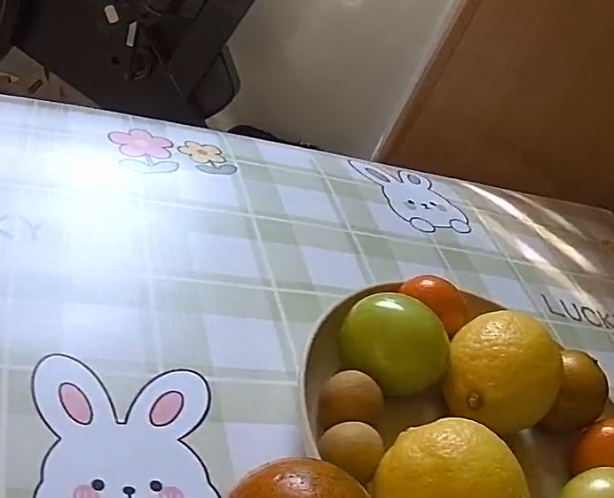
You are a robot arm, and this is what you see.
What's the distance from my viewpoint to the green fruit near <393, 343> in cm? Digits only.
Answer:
27.3
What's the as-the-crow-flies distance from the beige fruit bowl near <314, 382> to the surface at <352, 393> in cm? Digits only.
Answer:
1.6
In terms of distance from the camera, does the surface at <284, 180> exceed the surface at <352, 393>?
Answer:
yes
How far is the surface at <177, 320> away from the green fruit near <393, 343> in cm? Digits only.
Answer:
9.5
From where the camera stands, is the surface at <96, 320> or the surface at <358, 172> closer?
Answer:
surface at <96, 320>
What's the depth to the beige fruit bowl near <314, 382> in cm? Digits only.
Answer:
25.8
